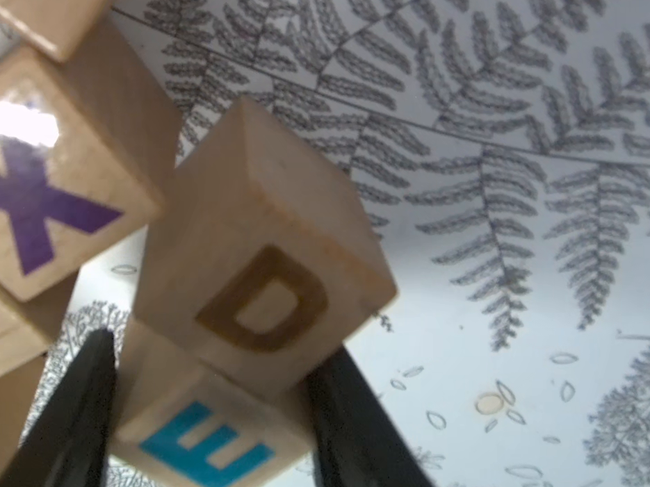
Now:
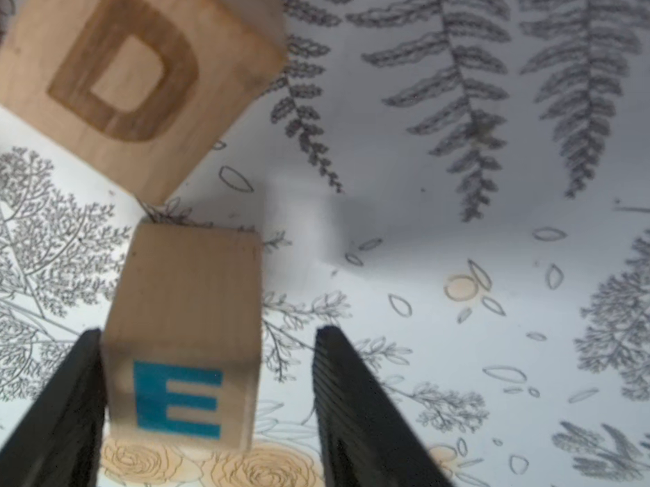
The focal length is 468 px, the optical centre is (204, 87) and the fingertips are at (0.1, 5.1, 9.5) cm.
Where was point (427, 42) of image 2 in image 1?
[470, 215]
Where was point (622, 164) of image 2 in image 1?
[623, 303]
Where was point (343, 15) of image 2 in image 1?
[402, 196]
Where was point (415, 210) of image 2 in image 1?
[453, 343]
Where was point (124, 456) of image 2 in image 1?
out of view
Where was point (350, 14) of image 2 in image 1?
[407, 195]
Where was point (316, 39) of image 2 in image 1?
[378, 214]
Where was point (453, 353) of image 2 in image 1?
[480, 457]
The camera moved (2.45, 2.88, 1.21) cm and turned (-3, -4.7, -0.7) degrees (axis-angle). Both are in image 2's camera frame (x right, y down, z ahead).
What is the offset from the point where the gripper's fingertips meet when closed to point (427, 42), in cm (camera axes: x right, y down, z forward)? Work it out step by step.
Match in image 1: (470, 215)
Lens distortion: small, but non-square pixels can throw off triangulation
Depth ≈ 8.4 cm
Right of the camera = (x - centre x) · depth / focal length = (427 - 204) · 8.4 / 468 = 4.0 cm
Down from the camera = (y - centre y) · depth / focal length = (42 - 87) · 8.4 / 468 = -0.8 cm
From the fingertips = (right, down, depth) - fingertips = (4.0, -0.8, 8.4) - (0.1, 5.1, 9.5) = (3.9, -5.9, -1.1) cm
If I closed now, would that point be between the fingertips? no
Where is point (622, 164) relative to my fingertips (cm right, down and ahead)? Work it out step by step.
Match in image 1: (623, 303)
Lens distortion: small
Without the rotation = (623, 303) rotated by (3, 4.7, 0.7) degrees = (683, 296)
Shift in y = 296 - 164 = 132 px
Pixels from centre = 296 - 87 = 209 px
Depth = (focal length · move down - pixels from centre · move ahead) / shift = (468 · 2.88 - 209 · 1.21) / 132 = (1347.84 - 252.89) / 132 = 1094.95 / 132 = 8.3 cm
Right of the camera = (x - centre x) · depth / focal length = (622 - 204) · 8.3 / 468 = 7.4 cm
Down from the camera = (y - centre y) · depth / focal length = (164 - 87) · 8.3 / 468 = 1.4 cm
From the fingertips = (right, down, depth) - fingertips = (7.4, 1.4, 8.3) - (0.1, 5.1, 9.5) = (7.3, -3.7, -1.2) cm
If I closed now, would that point be between the fingertips? no
